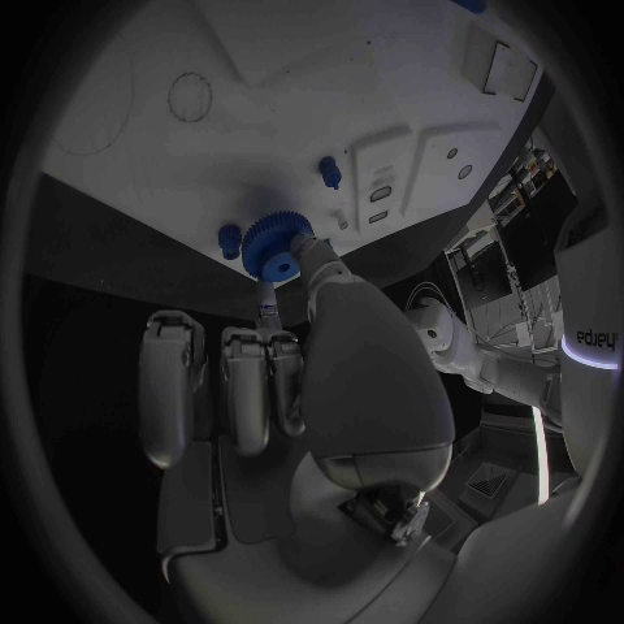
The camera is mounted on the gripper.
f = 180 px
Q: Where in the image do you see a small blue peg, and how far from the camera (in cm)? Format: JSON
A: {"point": [229, 241], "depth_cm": 13.9}
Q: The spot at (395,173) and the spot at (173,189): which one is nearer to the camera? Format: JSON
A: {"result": "spot at (173,189)"}
